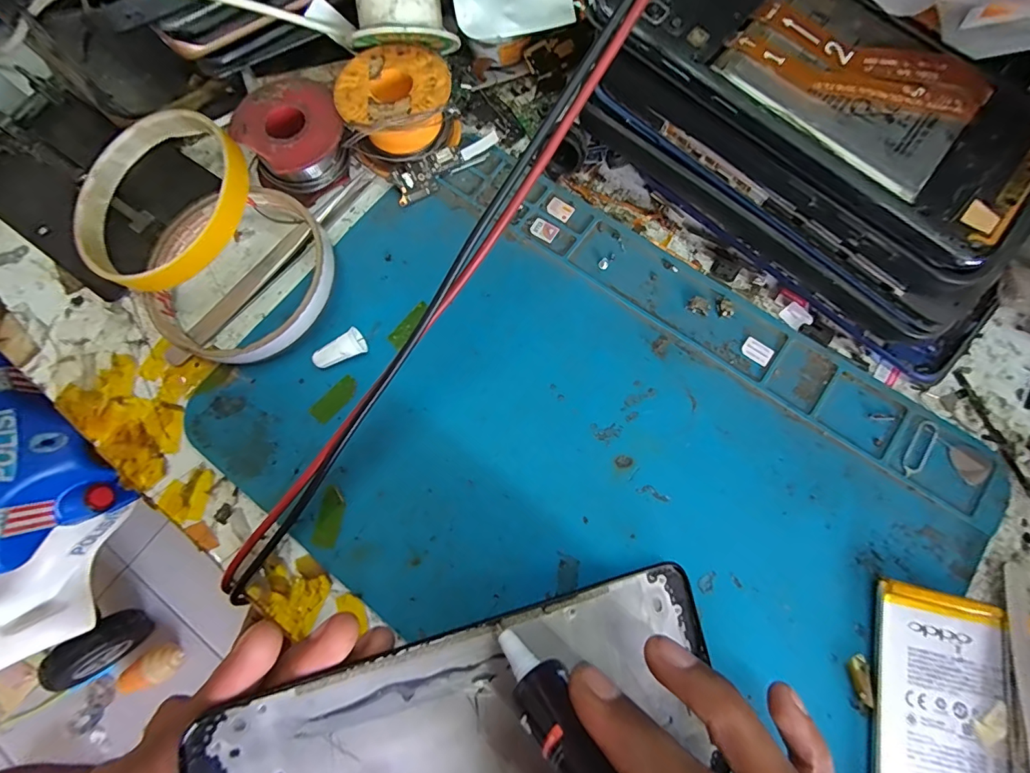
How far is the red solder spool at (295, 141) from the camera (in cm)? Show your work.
Opposite edges: (263, 86), (329, 189)
True span ≈ 6.0 cm
Apparent span = √((329 - 263)² + (189 - 86)²) = 122 px
Focal length ≈ 450 px
Depth = focal length · true span / apparent span = 450 · 6.0 / 122 = 22.1 cm
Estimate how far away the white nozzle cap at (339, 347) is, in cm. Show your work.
Opposite edges: (316, 367), (362, 335)
True span ≈ 2.5 cm
Apparent span = √((362 - 316)² + (367 - 335)²) = 56 px
Depth = focal length · true span / apparent span = 450 · 2.5 / 56 = 20.1 cm
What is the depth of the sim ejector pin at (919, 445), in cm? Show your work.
Opposite edges: (933, 423), (906, 476)
True span ≈ 2.4 cm
Apparent span = √((933 - 906)² + (476 - 423)²) = 59 px
Depth = focal length · true span / apparent span = 450 · 2.4 / 59 = 18.3 cm
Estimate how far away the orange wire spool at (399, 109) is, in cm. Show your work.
Opposite edges: (333, 94), (451, 94)
True span ≈ 5.7 cm
Apparent span = 451 - 333 = 118 px
Depth = focal length · true span / apparent span = 450 · 5.7 / 118 = 21.7 cm
